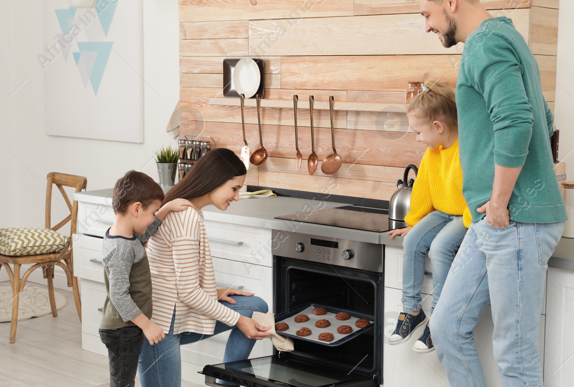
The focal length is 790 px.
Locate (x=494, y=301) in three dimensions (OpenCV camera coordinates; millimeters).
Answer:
(596, 311, 2248)

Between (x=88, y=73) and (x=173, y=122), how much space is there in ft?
2.84

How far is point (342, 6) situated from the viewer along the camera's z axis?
3303 mm

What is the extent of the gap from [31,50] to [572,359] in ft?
13.1

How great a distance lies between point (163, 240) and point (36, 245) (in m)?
1.62

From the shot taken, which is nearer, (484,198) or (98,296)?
(484,198)

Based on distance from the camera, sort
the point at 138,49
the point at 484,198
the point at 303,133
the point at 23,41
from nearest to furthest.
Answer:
the point at 484,198
the point at 303,133
the point at 138,49
the point at 23,41

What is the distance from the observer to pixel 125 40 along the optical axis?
438 cm

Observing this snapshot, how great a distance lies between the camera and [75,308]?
4524 mm

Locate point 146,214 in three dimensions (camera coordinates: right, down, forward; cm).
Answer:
(-43, 7, 240)

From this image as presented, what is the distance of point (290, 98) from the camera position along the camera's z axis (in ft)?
11.5

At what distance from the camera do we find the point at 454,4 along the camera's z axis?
2.25m

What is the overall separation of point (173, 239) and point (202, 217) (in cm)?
13

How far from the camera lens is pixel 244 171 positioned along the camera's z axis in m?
2.69

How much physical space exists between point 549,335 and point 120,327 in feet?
4.29

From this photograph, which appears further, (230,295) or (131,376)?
(230,295)

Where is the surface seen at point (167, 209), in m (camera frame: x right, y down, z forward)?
(-0.40, 0.05, 2.62)

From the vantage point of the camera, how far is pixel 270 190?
365 cm

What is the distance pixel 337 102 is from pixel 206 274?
968mm

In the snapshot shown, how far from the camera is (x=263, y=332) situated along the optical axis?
272cm

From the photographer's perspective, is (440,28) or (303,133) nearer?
(440,28)

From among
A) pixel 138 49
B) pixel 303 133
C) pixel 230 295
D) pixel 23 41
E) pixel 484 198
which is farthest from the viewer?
pixel 23 41

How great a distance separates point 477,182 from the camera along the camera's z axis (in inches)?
88.9
